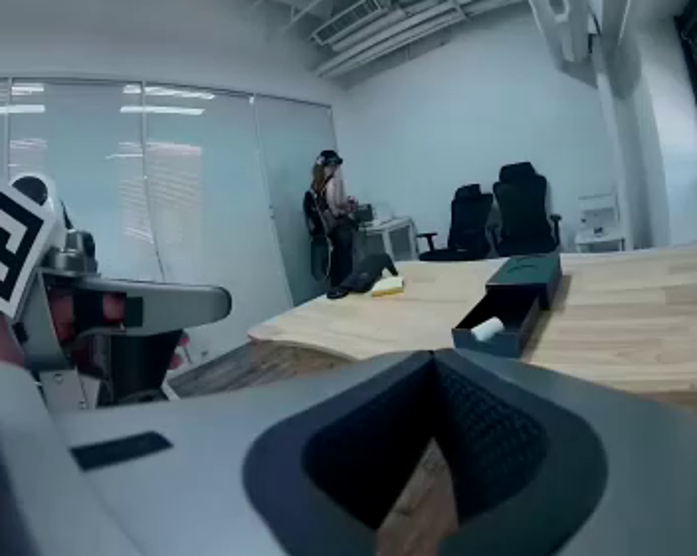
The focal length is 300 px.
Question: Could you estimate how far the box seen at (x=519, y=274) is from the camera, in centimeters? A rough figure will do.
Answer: 66

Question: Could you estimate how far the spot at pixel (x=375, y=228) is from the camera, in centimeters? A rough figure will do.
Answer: 309

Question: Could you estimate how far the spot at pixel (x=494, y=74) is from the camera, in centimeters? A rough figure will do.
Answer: 223

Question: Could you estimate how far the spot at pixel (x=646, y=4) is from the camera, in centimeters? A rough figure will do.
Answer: 54

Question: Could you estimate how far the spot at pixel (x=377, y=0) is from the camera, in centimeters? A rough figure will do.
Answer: 206

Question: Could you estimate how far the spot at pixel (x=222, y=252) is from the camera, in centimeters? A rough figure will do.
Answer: 295

